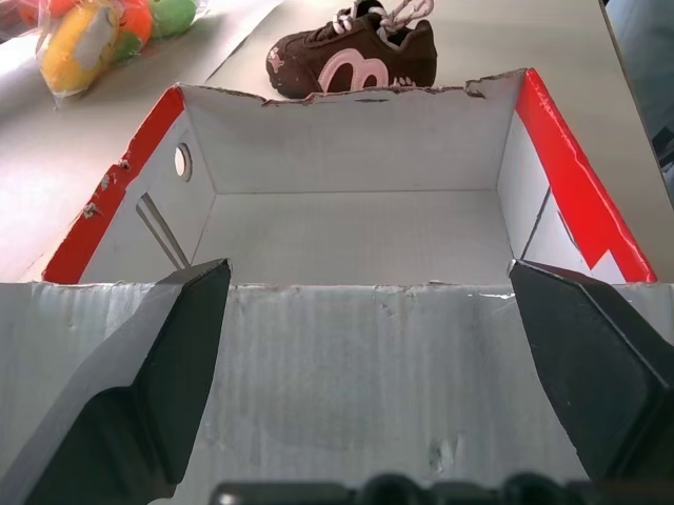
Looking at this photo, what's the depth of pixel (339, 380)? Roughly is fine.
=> About 10 centimetres.
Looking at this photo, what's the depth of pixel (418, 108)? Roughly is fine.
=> About 20 centimetres.
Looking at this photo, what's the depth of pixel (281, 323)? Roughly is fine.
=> About 10 centimetres.
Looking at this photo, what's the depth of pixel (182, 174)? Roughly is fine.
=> About 22 centimetres.
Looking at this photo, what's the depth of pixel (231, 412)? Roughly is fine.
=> About 10 centimetres.
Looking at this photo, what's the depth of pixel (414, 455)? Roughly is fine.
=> About 9 centimetres.
